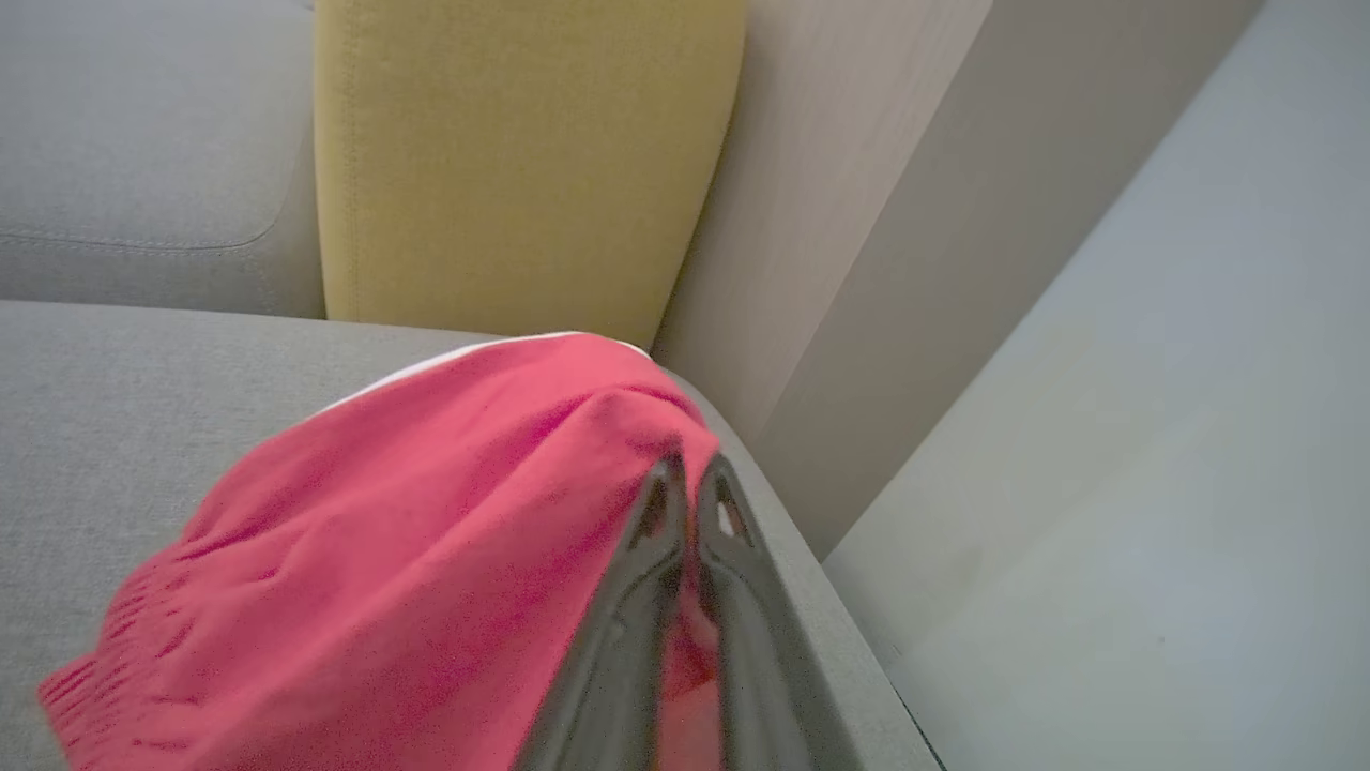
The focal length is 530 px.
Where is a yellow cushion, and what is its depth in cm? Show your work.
Position in the image: (515, 161)
Endpoints: (316, 174), (714, 174)
Size in pixels = 714 - 316 = 398 px
Actual size ≈ 30.2 cm
Depth = focal length · actual size / size in pixels = 530 · 30.2 / 398 = 40.2 cm
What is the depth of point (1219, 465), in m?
0.34
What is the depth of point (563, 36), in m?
0.34
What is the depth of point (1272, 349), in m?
0.32
